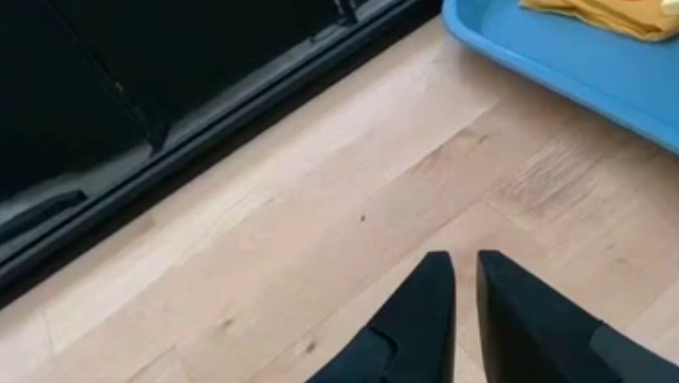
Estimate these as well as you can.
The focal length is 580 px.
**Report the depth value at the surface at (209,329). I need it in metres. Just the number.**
0.292

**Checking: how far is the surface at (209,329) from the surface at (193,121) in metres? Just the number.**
1.974

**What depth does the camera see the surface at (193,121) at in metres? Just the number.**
2.184

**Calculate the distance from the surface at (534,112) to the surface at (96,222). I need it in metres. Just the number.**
0.270

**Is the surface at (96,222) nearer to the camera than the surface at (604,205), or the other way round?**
surface at (604,205)

